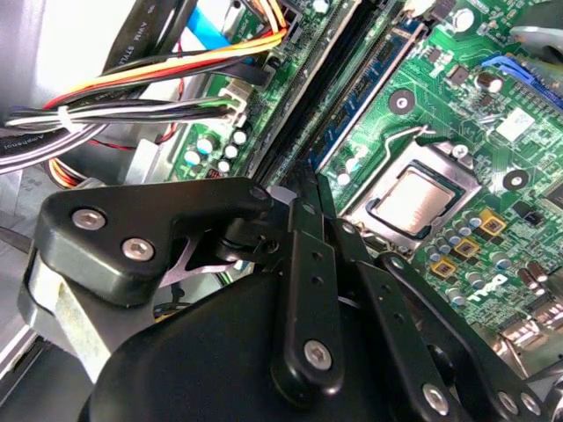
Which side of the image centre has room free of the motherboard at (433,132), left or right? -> Left
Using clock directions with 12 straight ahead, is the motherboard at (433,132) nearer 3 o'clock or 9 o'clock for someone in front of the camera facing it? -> 9 o'clock
